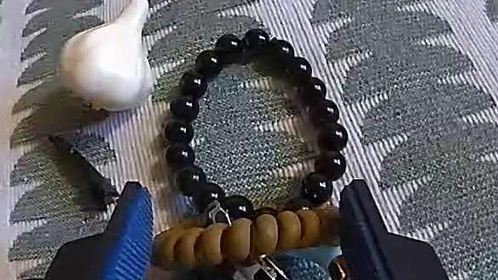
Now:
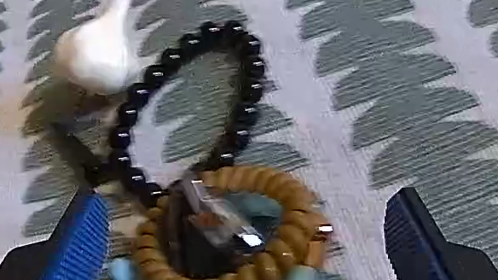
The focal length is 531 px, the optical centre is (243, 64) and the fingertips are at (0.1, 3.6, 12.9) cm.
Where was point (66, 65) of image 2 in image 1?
[71, 73]
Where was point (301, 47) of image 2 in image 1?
[328, 69]
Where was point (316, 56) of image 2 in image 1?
[345, 80]
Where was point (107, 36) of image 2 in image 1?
[119, 44]
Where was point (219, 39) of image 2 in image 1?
[238, 55]
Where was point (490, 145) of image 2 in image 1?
out of view
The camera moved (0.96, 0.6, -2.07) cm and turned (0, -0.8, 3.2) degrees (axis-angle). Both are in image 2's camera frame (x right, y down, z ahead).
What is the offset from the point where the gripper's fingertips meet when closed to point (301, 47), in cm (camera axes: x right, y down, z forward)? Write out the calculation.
Match in image 1: (328, 69)
Lens distortion: small
Corrected for the turn = (328, 69) rotated by (0, 0.8, -3.2) degrees = (336, 64)
Shift in x = 336 - 301 = 35 px
Pixels from centre = 336 - 243 = 93 px
Depth = (focal length * move right - pixels from centre * move ahead) / shift = (531 * 0.96 - 93 * (-2.07)) / 35 = (509.76 - (-192.51)) / 35 = 702.27 / 35 = 20.1 cm
Right of the camera = (x - centre x) * depth / focal length = (301 - 243) * 20.1 / 531 = 2.2 cm
Down from the camera = (y - centre y) * depth / focal length = (47 - 64) * 20.1 / 531 = -0.6 cm
From the fingertips = (right, down, depth) - fingertips = (2.2, -0.6, 20.1) - (0.1, 3.6, 12.9) = (2.1, -4.2, 7.2) cm
Between the fingers? no
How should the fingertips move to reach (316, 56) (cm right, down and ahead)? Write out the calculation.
Match in image 1: (345, 80)
Lens distortion: small
Corrected for the turn = (345, 80) rotated by (0, 0.8, -3.2) degrees = (353, 74)
Shift in x = 353 - 316 = 37 px
Pixels from centre = 353 - 243 = 110 px
Depth = (focal length * move right - pixels from centre * move ahead) / shift = (531 * 0.96 - 110 * (-2.07)) / 37 = (509.76 - (-227.7)) / 37 = 737.46 / 37 = 19.9 cm
Right of the camera = (x - centre x) * depth / focal length = (316 - 243) * 19.9 / 531 = 2.7 cm
Down from the camera = (y - centre y) * depth / focal length = (56 - 64) * 19.9 / 531 = -0.3 cm
From the fingertips = (right, down, depth) - fingertips = (2.7, -0.3, 19.9) - (0.1, 3.6, 12.9) = (2.6, -3.9, 7.0) cm
Between the fingers? no
